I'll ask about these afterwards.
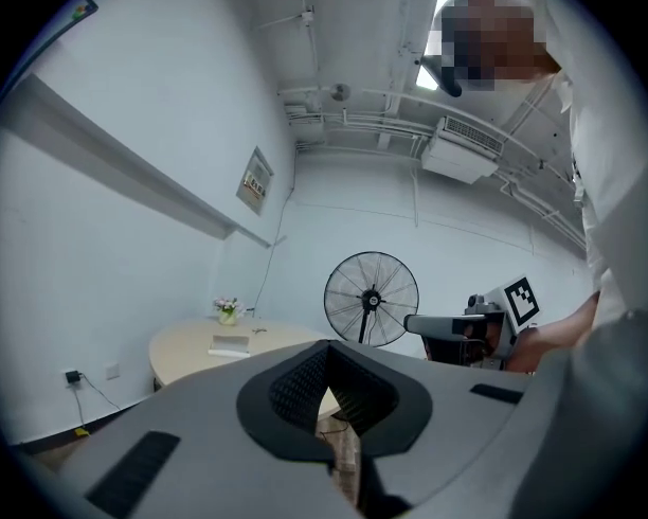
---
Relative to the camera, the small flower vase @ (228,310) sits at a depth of 3 feet.
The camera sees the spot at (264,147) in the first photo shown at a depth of 5 feet.
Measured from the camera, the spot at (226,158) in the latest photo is 3 feet away.
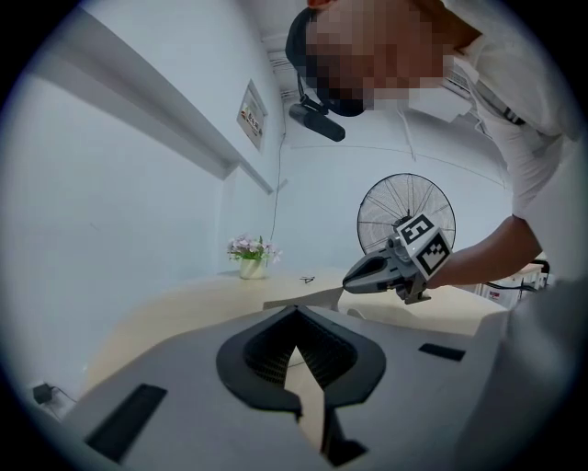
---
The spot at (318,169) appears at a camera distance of 5 feet.
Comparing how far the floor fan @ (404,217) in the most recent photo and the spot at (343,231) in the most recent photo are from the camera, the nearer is the floor fan @ (404,217) in the most recent photo.
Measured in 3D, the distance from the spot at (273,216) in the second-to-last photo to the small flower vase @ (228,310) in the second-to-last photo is 4 feet.
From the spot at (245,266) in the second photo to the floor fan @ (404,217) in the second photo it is 4 feet.
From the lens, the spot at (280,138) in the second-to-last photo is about 5 feet away.
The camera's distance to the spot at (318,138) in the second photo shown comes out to 5 feet.
